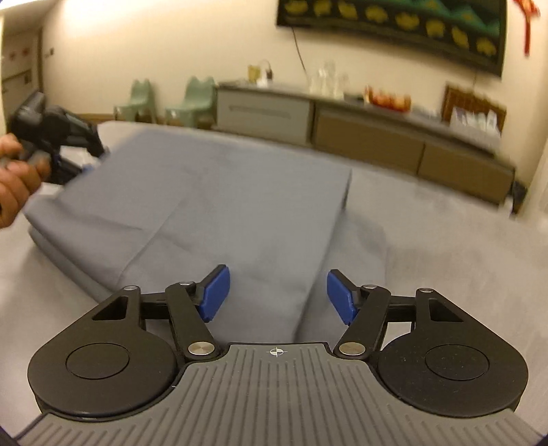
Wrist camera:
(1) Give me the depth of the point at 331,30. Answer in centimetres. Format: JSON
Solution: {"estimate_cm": 115.3}
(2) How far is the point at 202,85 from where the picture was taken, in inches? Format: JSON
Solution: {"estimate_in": 63.8}
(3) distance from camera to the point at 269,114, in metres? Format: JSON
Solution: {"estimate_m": 1.344}
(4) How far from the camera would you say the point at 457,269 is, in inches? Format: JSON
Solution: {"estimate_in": 9.3}
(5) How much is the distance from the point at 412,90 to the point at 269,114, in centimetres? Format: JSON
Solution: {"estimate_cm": 88.8}
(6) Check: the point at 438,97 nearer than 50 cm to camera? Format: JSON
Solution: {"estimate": false}
